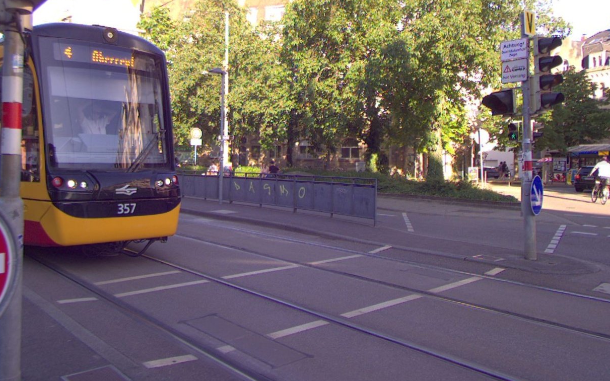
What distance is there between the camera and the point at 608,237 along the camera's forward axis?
1074 centimetres

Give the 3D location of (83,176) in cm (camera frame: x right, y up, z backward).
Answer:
(-287, 17, -618)

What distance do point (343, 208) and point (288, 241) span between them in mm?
3213

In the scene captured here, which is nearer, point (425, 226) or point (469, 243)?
point (469, 243)

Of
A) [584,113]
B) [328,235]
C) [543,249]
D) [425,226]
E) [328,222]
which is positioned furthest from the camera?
[584,113]

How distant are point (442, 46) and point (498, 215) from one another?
5069 mm

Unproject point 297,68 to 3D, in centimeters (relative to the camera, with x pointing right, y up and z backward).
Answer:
(-34, 515, -2153)

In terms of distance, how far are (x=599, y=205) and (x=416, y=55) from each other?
26.4ft

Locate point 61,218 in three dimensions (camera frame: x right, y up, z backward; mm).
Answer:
(-3081, -348, -6037)

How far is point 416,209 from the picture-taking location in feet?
52.9

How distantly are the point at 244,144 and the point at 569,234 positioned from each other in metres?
45.0

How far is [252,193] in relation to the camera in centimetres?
1450

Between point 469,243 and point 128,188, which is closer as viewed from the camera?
point 128,188

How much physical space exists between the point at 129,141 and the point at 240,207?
5647 mm

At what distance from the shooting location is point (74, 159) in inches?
248

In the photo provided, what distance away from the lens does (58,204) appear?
6000 millimetres

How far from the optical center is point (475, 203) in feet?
59.2

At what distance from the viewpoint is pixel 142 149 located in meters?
7.03

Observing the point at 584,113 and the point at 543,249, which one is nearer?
the point at 543,249

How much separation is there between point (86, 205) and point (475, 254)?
5.71 meters

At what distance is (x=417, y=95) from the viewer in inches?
856

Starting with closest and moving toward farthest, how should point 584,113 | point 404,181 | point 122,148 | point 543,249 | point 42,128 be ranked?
point 42,128
point 122,148
point 543,249
point 404,181
point 584,113

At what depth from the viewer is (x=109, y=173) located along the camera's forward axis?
642 centimetres
